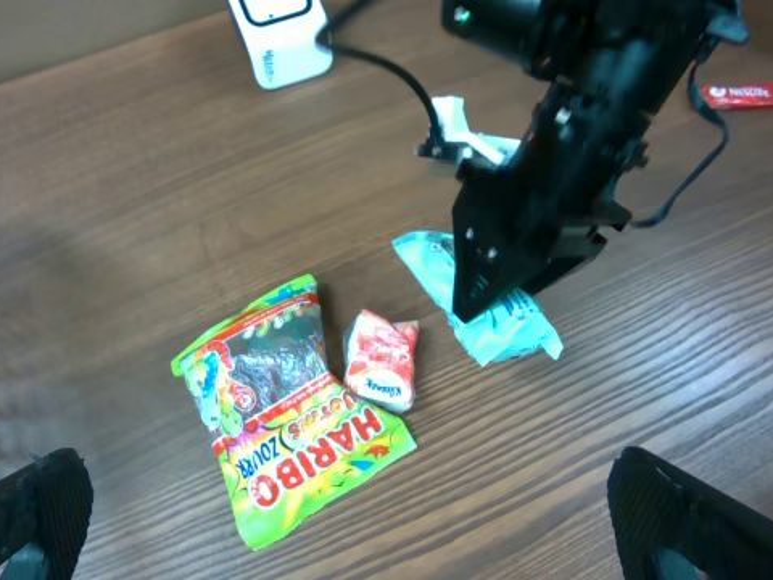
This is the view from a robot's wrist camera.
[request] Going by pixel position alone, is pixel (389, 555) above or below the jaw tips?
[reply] below
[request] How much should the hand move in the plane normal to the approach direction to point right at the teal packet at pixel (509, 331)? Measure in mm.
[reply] right by 103mm, down by 102mm
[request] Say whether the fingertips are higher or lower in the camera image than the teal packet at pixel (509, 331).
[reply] lower
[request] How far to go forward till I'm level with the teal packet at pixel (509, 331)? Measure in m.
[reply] 0.225m
